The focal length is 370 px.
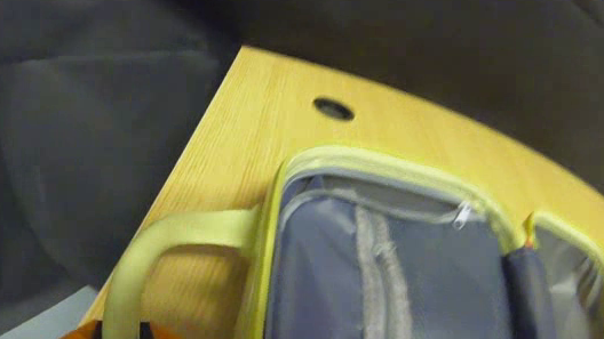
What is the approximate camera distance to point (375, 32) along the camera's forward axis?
0.503 metres

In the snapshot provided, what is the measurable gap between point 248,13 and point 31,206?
600 millimetres

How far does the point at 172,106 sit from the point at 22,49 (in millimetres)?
274

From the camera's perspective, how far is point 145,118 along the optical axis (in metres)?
0.567

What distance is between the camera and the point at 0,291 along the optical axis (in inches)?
23.93

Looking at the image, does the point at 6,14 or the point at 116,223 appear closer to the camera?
the point at 6,14

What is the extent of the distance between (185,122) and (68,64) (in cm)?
22.9

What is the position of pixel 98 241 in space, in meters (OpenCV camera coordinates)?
(-0.419, 0.178, 0.670)

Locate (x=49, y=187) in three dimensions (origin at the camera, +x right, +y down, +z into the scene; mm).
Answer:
(-478, 39, 578)

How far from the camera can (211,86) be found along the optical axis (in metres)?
0.568

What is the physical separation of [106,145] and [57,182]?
0.468 ft

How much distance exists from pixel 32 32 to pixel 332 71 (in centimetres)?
46.5

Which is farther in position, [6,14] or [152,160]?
[152,160]

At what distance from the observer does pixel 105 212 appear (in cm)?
63.7

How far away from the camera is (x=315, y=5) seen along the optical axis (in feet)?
1.560

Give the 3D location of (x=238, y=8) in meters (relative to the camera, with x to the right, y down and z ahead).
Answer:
(-0.069, -0.261, 0.481)

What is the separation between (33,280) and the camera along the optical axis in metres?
0.669

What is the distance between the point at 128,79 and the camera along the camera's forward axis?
52.5cm

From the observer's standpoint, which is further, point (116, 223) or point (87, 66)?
point (116, 223)

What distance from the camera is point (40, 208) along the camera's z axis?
597mm

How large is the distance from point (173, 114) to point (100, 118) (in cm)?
12.7
